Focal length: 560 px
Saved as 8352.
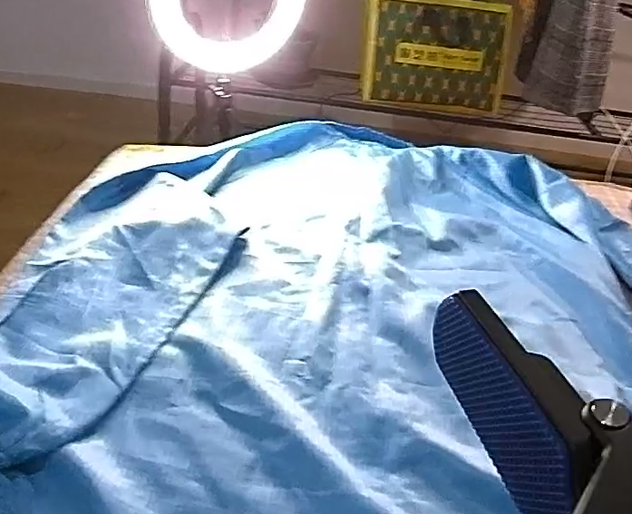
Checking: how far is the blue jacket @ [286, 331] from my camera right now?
I'd say 510mm.
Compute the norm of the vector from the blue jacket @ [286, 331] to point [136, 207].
271mm or so.
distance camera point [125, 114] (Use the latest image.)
Point [125, 114] sits about 1699mm away.
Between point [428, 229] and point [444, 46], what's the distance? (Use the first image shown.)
About 695mm apart.
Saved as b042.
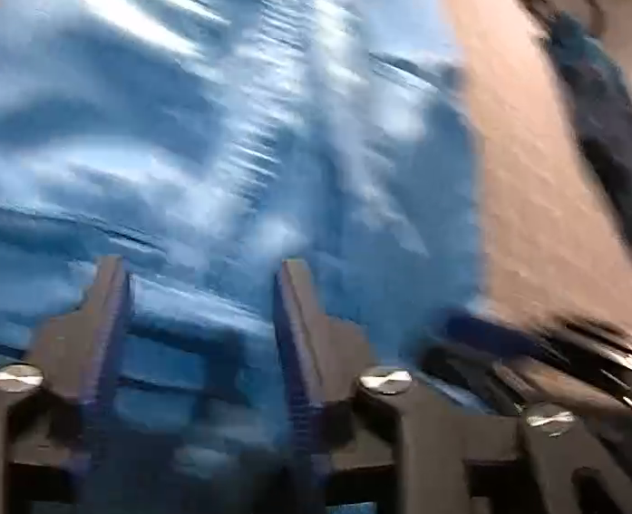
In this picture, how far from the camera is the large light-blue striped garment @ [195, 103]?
It's about 233mm away.
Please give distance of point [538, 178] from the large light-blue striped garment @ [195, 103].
It's about 358mm.
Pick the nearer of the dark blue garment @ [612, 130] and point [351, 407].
Point [351, 407] is nearer.
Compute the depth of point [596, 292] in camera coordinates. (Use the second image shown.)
It's 483mm away.
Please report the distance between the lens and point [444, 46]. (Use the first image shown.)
Its depth is about 1174mm.
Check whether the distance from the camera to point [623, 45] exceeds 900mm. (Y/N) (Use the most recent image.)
Y
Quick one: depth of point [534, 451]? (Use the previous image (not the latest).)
The camera is 90mm from point [534, 451].
